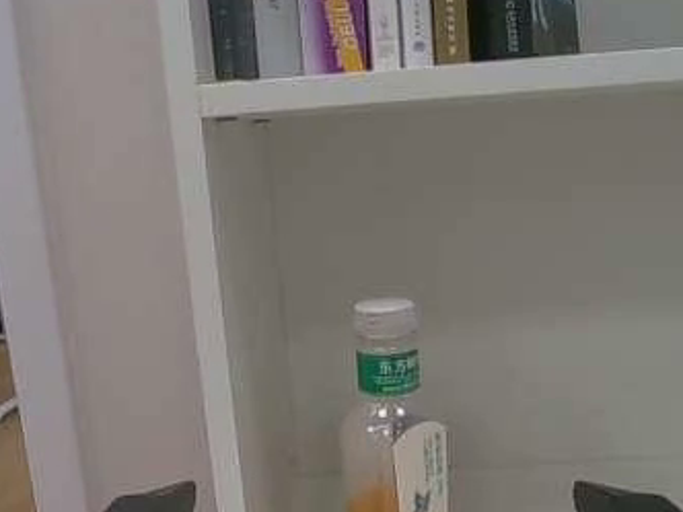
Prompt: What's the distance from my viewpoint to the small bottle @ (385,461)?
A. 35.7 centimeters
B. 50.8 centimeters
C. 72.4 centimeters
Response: B.

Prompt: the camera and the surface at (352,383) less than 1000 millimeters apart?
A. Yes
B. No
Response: A.

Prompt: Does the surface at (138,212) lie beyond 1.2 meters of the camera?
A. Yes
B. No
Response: B.

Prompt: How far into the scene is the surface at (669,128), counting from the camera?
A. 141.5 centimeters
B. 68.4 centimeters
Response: B.

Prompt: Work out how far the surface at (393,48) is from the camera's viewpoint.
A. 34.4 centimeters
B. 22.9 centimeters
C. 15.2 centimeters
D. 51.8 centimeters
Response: D.

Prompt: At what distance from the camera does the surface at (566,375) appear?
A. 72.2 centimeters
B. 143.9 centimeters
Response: A.

